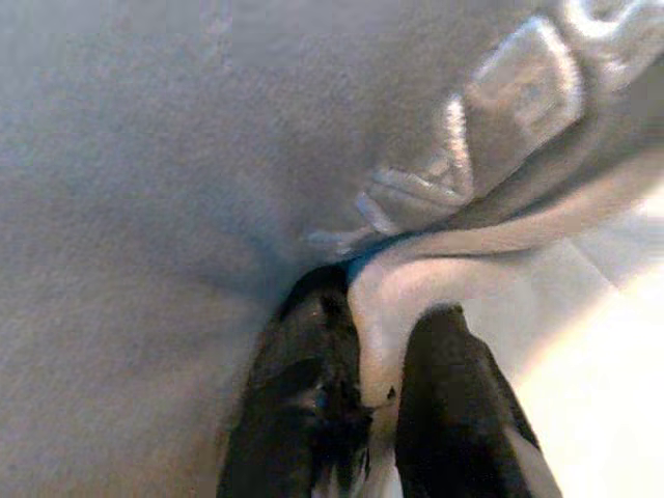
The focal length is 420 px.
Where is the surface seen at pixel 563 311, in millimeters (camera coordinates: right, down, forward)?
(118, 34, 211)

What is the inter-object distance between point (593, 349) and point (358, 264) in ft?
0.577

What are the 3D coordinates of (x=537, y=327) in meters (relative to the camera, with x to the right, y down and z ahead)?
(0.103, 0.041, 0.209)

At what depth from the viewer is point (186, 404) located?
2.91 inches

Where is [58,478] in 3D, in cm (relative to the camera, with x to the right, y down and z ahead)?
(-4.1, 3.5, 6.4)

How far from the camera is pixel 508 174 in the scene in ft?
0.223

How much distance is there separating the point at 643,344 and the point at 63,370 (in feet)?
0.751

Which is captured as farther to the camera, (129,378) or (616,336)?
(616,336)

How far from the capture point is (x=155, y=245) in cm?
6.2

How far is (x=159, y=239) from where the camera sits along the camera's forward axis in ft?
0.202

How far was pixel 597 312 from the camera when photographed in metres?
0.209

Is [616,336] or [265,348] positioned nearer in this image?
[265,348]

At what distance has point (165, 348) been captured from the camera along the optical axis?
0.069m

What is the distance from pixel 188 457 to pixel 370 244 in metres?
0.050

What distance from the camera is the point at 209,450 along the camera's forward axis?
7.8cm

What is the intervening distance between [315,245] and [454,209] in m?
0.024

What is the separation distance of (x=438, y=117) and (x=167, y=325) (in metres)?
0.054

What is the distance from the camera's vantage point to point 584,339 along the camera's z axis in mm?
201

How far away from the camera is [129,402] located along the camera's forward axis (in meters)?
0.068

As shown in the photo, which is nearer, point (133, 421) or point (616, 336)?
point (133, 421)

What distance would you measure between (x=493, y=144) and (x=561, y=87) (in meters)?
0.012
